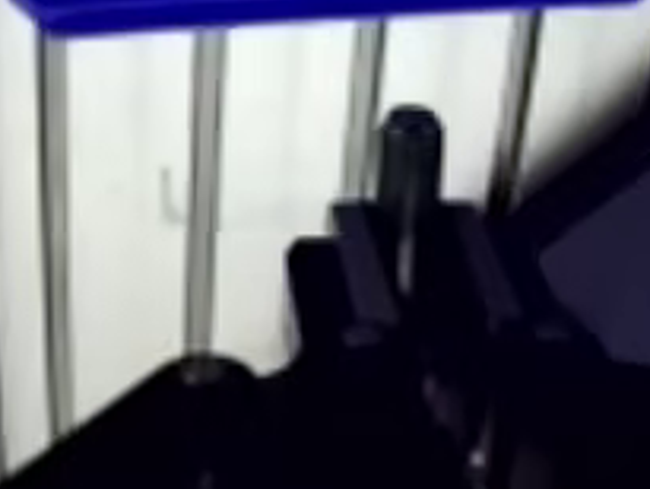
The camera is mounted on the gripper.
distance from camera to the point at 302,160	39.7 cm
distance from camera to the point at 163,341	43.3 cm
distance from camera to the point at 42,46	37.7 cm
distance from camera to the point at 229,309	42.7 cm
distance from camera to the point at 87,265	41.4 cm
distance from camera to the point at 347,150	40.3 cm
